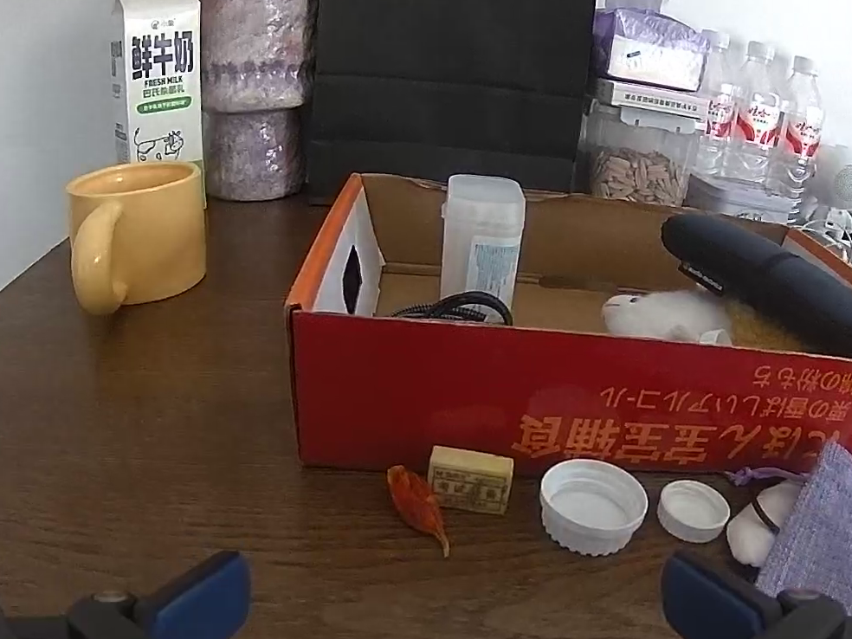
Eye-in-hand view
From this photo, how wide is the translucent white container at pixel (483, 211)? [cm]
4.2 centimetres.
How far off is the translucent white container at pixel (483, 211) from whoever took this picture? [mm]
336 millimetres.
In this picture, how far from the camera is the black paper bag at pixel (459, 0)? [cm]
51.4 centimetres.
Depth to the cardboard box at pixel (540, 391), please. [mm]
244 millimetres.
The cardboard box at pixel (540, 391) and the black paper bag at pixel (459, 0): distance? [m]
0.452 metres.
